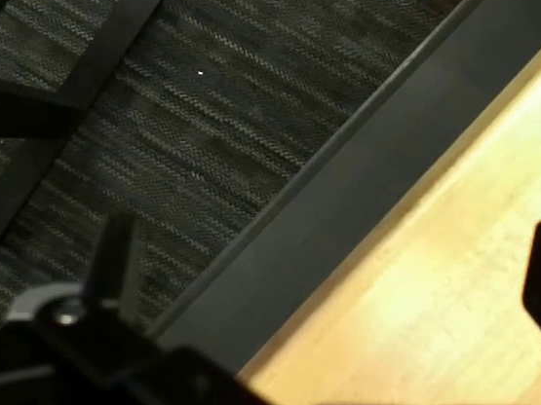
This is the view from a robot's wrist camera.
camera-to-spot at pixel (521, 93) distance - 1 ft
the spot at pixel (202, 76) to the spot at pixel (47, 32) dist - 1 ft
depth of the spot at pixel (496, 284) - 1 ft
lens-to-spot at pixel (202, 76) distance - 4 ft
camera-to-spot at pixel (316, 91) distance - 4 ft
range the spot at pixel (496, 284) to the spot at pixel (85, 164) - 4 ft
